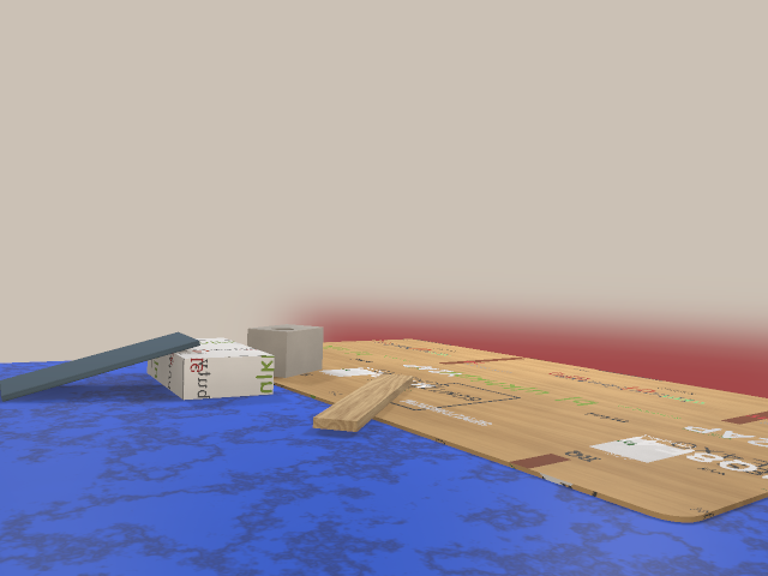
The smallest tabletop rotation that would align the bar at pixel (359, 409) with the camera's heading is 13 degrees.
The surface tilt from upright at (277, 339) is 0 degrees.
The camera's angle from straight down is 88 degrees.
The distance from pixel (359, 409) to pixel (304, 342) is 19 cm.
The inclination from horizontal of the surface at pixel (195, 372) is 90 degrees.
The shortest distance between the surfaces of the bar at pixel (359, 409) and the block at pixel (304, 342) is 8 cm.
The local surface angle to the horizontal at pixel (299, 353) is 90 degrees.
